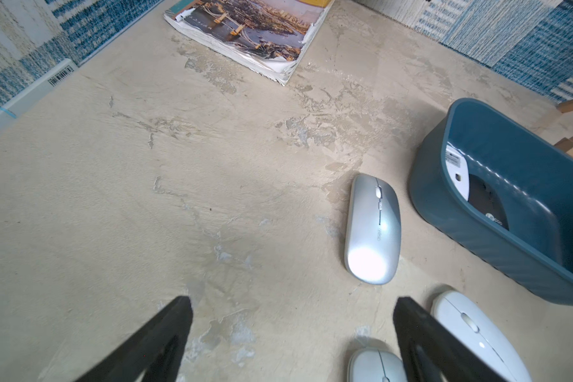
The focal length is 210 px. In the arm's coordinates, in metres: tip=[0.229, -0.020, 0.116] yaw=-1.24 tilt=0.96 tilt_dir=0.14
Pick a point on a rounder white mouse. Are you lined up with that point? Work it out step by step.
Rounder white mouse: at (455, 311)
Going straight down, the gripper lands at: (265, 304)
Gap right in the picture ≈ 0.179 m
Gap up in the picture ≈ -0.005 m
Picture right, in the arm's axes = (cos(yaw), sin(yaw)) = (cos(-1.24), sin(-1.24)) = (0.325, -0.946)
Picture up, in the arm's axes = (-sin(yaw), cos(yaw)) = (0.946, 0.325)
Move = gap right · picture right + gap up · picture up = 0.179 · (0.325, -0.946) + (-0.005) · (0.946, 0.325) = (0.053, -0.171) m
Goal = tip + move = (0.229, -0.020) + (0.053, -0.171) = (0.282, -0.191) m
Length of the move = √(0.053² + (-0.171)²) = 0.179 m
Lined up (within 0.02 m)? 0.179 ≥ 0.02, so no
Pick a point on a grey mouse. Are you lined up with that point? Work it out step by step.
Grey mouse: at (372, 250)
Going straight down, the gripper lands at: (265, 304)
Gap right in the picture ≈ 0.094 m
Gap up in the picture ≈ 0.042 m
Picture right, in the arm's axes = (cos(yaw), sin(yaw)) = (cos(-1.24), sin(-1.24)) = (0.325, -0.946)
Picture up, in the arm's axes = (-sin(yaw), cos(yaw)) = (0.946, 0.325)
Move = gap right · picture right + gap up · picture up = 0.094 · (0.325, -0.946) + 0.042 · (0.946, 0.325) = (0.070, -0.075) m
Goal = tip + move = (0.229, -0.020) + (0.070, -0.075) = (0.299, -0.095) m
Length of the move = √(0.070² + (-0.075)²) = 0.103 m
Lined up (within 0.02 m)? 0.103 ≥ 0.02, so no
